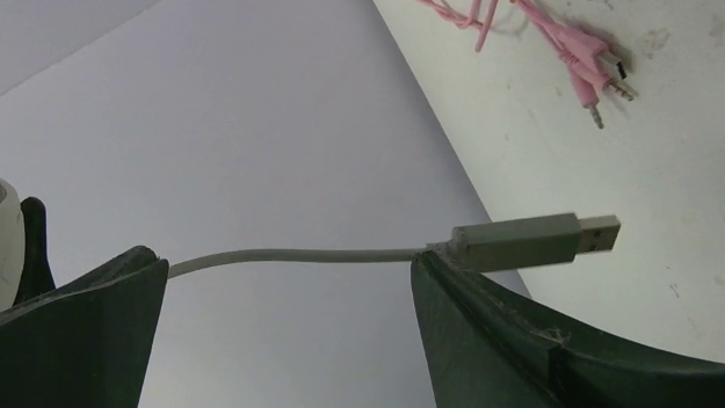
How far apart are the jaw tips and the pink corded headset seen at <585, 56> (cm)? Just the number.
19.1

